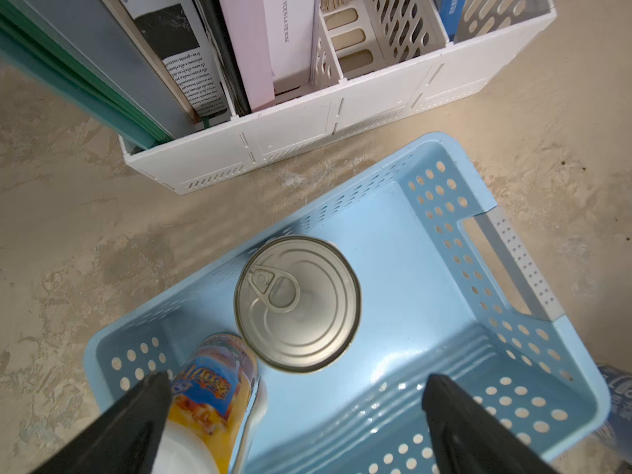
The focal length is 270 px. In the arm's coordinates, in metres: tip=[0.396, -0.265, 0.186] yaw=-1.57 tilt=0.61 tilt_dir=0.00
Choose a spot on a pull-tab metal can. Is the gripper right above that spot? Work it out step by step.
Pull-tab metal can: at (298, 303)
Going straight down, the gripper lands at: (300, 346)
Error right in the image ~ -0.001 m
Error up in the image ~ 0.022 m
Image right, in the arm's axes = (cos(yaw), sin(yaw)) = (cos(-1.57), sin(-1.57)) = (0.001, -1.000)
Image up, in the arm's axes = (-sin(yaw), cos(yaw)) = (1.000, 0.001)
Move = error right * image right + error up * image up = -0.001 * (0.001, -1.000) + 0.022 * (1.000, 0.001) = (0.022, 0.001) m
New position = tip + move = (0.396, -0.265) + (0.022, 0.001) = (0.418, -0.264) m
Length of the move = sqrt(0.022**2 + 0.001**2) = 0.022 m
Lined up (within 0.02 m)? 0.022 >= 0.02, so no
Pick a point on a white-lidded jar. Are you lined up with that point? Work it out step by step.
White-lidded jar: at (210, 401)
Going straight down, the gripper lands at: (300, 346)
Error right in the image ~ -0.051 m
Error up in the image ~ -0.030 m
Image right, in the arm's axes = (cos(yaw), sin(yaw)) = (cos(-1.57), sin(-1.57)) = (0.001, -1.000)
Image up, in the arm's axes = (-sin(yaw), cos(yaw)) = (1.000, 0.001)
Move = error right * image right + error up * image up = -0.051 * (0.001, -1.000) + (-0.030) * (1.000, 0.001) = (-0.030, 0.051) m
New position = tip + move = (0.396, -0.265) + (-0.030, 0.051) = (0.366, -0.214) m
Length of the move = sqrt((-0.030)**2 + 0.051**2) = 0.059 m
Lined up (within 0.02 m)? 0.059 >= 0.02, so no
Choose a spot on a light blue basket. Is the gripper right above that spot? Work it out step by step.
Light blue basket: at (511, 259)
Going straight down, the gripper lands at: (300, 346)
Error right in the image ~ 0.146 m
Error up in the image ~ 0.047 m
Image right, in the arm's axes = (cos(yaw), sin(yaw)) = (cos(-1.57), sin(-1.57)) = (0.001, -1.000)
Image up, in the arm's axes = (-sin(yaw), cos(yaw)) = (1.000, 0.001)
Move = error right * image right + error up * image up = 0.146 * (0.001, -1.000) + 0.047 * (1.000, 0.001) = (0.047, -0.146) m
New position = tip + move = (0.396, -0.265) + (0.047, -0.146) = (0.443, -0.411) m
Length of the move = sqrt(0.047**2 + (-0.146)**2) = 0.153 m
Lined up (within 0.02 m)? 0.153 >= 0.02, so no
